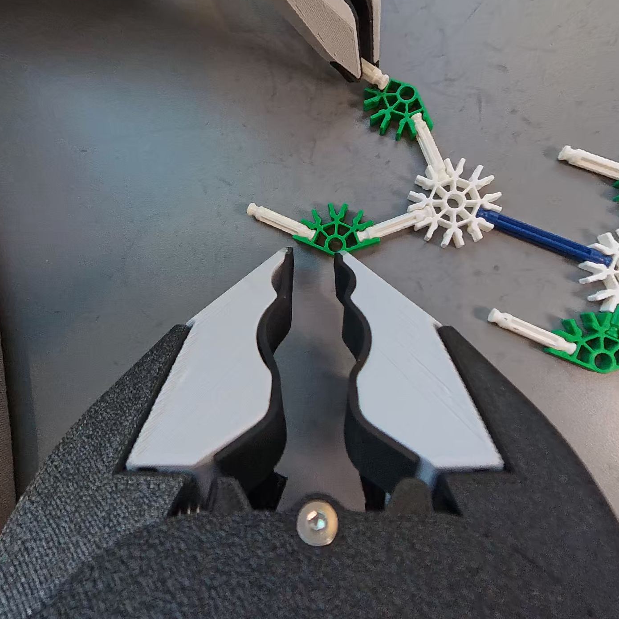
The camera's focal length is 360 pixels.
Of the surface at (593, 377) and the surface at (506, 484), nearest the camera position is the surface at (506, 484).
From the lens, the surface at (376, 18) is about 14 centimeters away.
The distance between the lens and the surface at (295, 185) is 16 centimeters.
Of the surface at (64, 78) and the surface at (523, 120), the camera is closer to the surface at (523, 120).
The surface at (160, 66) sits 18 centimeters from the camera.
